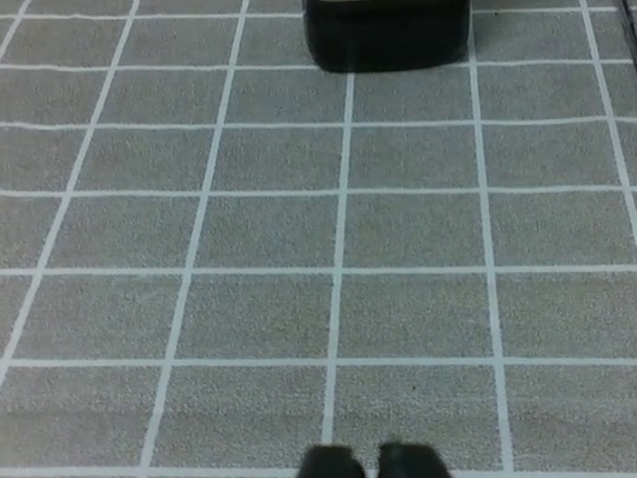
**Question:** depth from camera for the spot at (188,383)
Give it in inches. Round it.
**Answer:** 12 inches.

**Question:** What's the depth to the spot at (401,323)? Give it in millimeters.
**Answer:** 323 millimeters.

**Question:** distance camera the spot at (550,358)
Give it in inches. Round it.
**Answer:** 12 inches.

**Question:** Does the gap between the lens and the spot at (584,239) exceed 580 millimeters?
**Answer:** No.

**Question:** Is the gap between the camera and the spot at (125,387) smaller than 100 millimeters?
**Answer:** No.

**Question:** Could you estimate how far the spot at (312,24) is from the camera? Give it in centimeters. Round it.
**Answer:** 41 centimeters.

